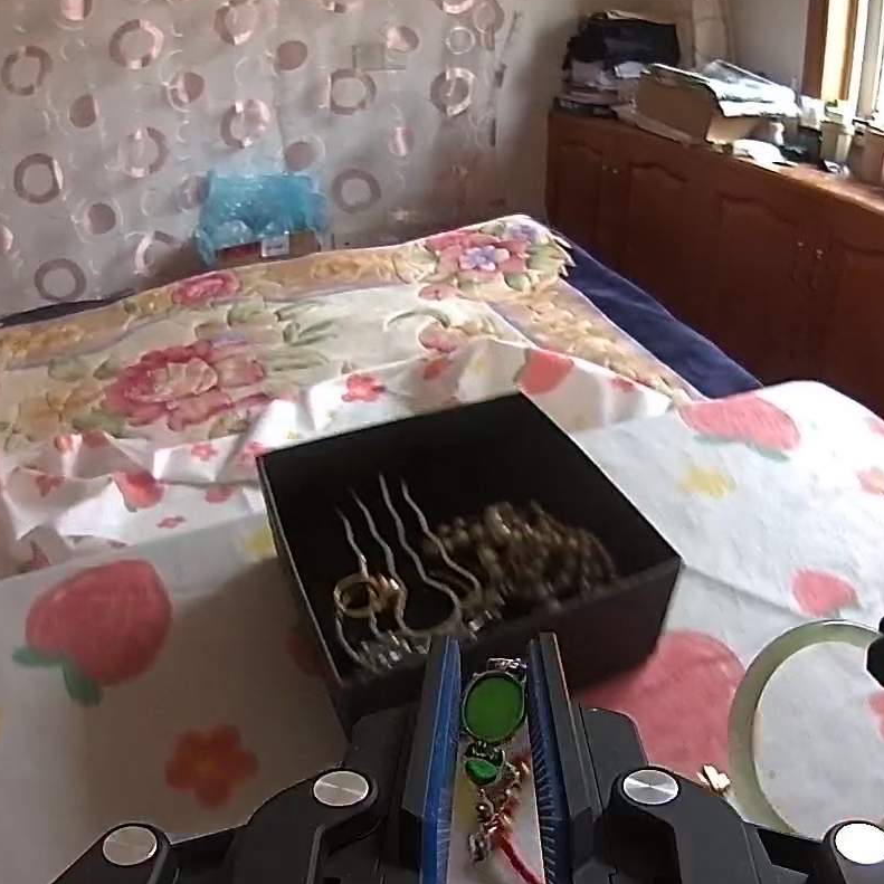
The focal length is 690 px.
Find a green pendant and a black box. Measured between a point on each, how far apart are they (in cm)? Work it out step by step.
Green pendant: pixel (492, 714), depth ≈ 11.9 cm
Black box: pixel (467, 457), depth ≈ 31.9 cm
Difference across the image ≈ 5.5 cm
Depth difference = 31.9 − 11.9 = 20.0 cm
Total distance = √(difference across the image² + depth difference²) = √(5.5² + 20.0²) = 20.7 cm
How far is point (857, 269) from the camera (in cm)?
126.1
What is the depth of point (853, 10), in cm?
141.8
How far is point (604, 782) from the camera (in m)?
0.083
